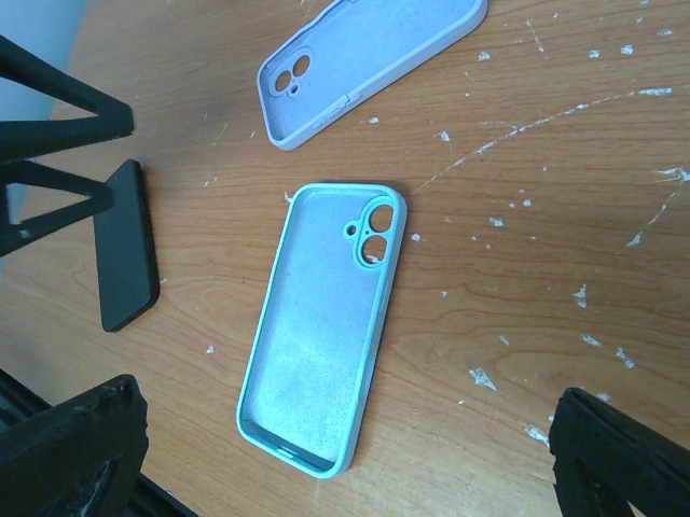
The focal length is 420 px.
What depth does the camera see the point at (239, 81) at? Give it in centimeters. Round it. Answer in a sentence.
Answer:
The range from the camera to the point at (239, 81) is 33 cm.
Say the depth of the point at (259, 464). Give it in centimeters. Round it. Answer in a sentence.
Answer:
The point at (259, 464) has a depth from the camera of 24 cm.
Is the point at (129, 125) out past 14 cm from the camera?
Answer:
yep
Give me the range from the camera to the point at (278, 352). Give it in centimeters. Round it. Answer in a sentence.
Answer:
Along the camera's viewing axis, the point at (278, 352) is 24 cm out.
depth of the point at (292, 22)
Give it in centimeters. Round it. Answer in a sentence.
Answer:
Judging by eye, the point at (292, 22) is 31 cm from the camera.
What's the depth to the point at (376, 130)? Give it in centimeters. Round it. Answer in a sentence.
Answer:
The point at (376, 130) sits 25 cm from the camera.
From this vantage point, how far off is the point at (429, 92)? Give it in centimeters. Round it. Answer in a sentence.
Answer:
Judging by eye, the point at (429, 92) is 23 cm from the camera.
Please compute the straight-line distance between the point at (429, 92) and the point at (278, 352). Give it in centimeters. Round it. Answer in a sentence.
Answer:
The straight-line distance between the point at (429, 92) and the point at (278, 352) is 17 cm.
